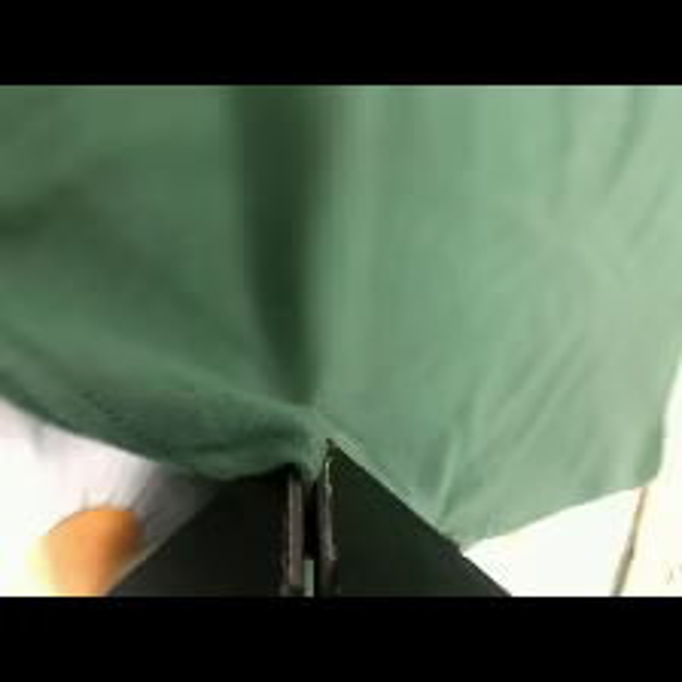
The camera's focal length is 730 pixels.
closer: the spot at column 89, row 576 or the spot at column 610, row 506:
the spot at column 89, row 576
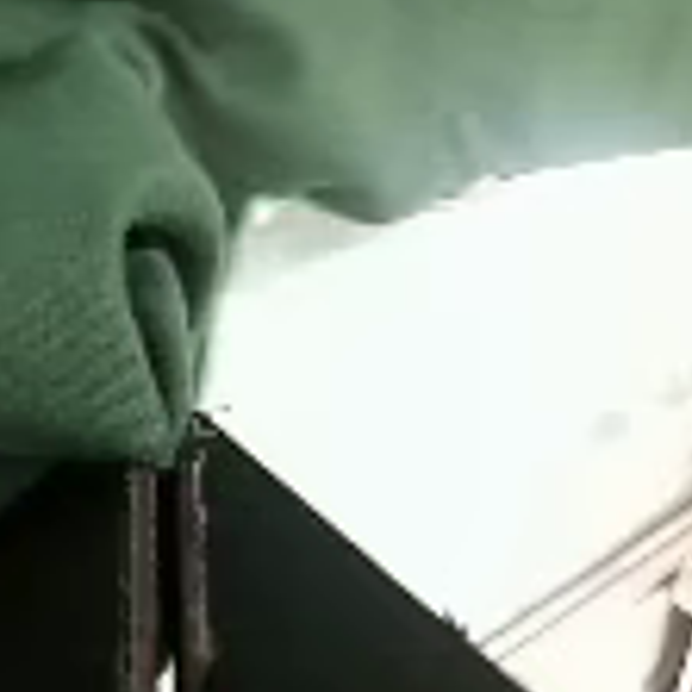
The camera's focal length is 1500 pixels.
closer: the spot at column 271, row 352 or the spot at column 620, row 508:
the spot at column 271, row 352
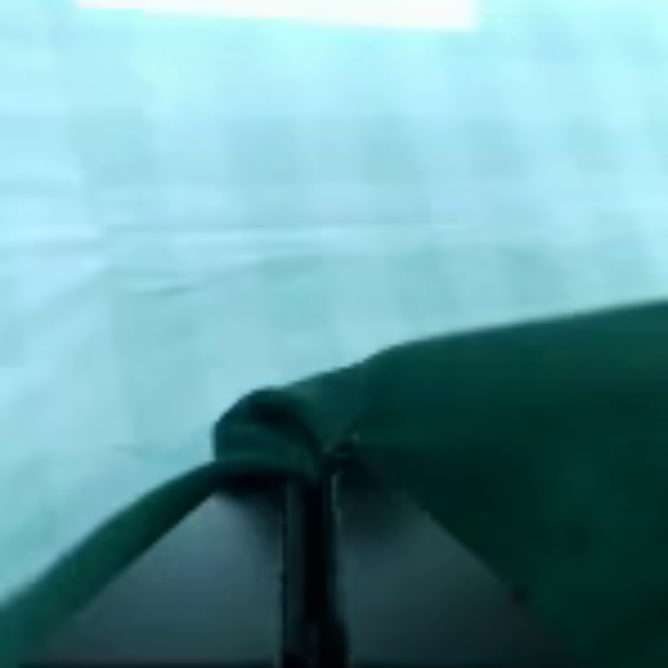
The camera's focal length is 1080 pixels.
closer: the spot at column 221, row 316 or the spot at column 396, row 172:
the spot at column 221, row 316
